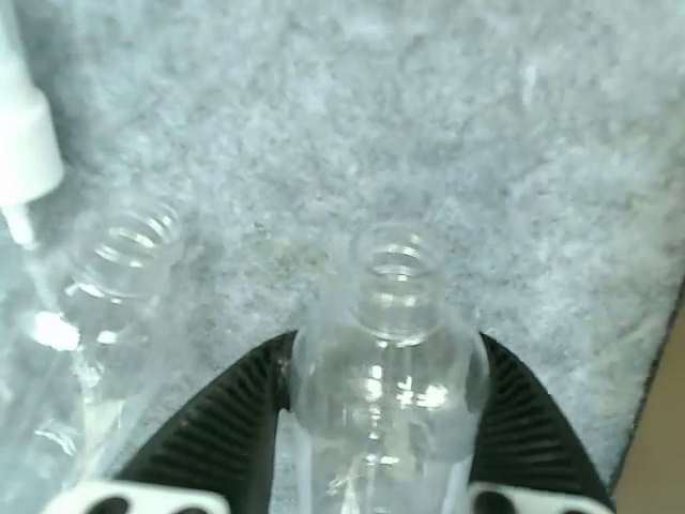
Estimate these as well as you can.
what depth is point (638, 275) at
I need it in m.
Maybe 0.114 metres.
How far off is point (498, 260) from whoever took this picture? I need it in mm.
About 114 millimetres from the camera.
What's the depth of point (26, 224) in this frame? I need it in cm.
Its depth is about 10.9 centimetres.
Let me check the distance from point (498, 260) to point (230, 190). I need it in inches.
Approximately 2.5 inches.
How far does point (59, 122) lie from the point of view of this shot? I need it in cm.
Somewhere near 10.4 centimetres.
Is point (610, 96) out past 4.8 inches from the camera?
no
